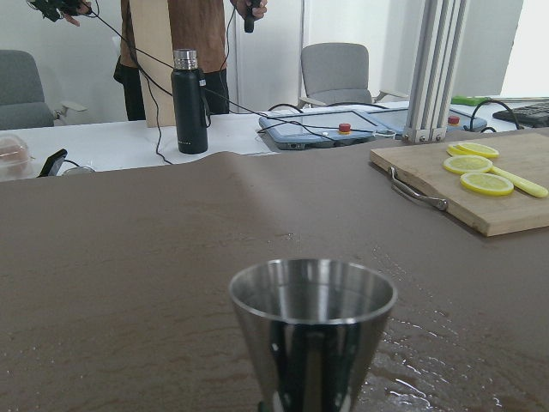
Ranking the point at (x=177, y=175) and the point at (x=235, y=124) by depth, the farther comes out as the point at (x=235, y=124).
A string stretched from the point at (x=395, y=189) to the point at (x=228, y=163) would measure 23.4 centimetres.
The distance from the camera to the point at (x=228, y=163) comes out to 57.3 centimetres.
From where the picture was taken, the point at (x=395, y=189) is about 51.1 centimetres away.
